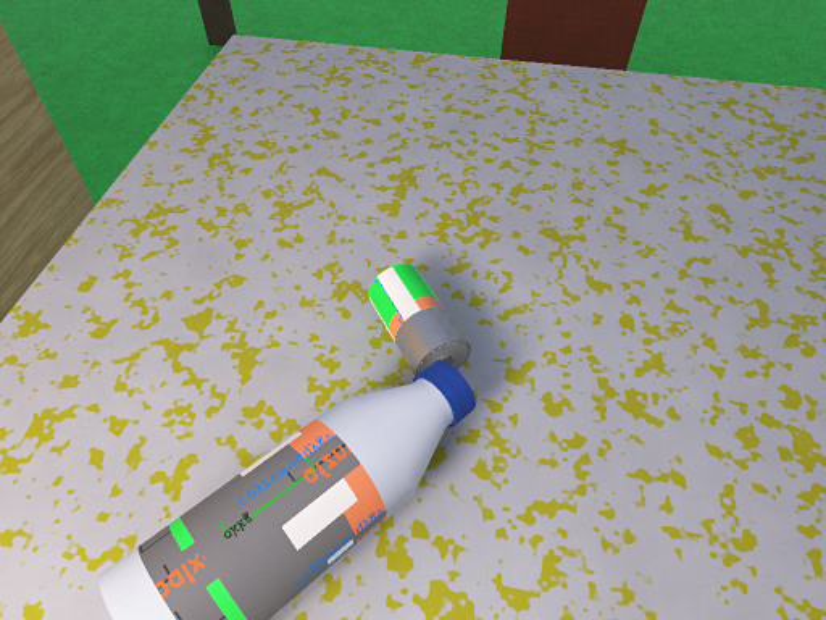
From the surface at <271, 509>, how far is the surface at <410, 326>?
approximately 4.7 in
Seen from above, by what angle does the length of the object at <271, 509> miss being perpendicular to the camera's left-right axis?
approximately 47°
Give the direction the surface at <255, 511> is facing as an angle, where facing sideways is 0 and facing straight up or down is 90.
approximately 88°
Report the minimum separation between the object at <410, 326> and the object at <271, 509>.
approximately 0.2 in
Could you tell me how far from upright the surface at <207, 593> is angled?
approximately 60°
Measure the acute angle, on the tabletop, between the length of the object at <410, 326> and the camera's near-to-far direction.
approximately 27°
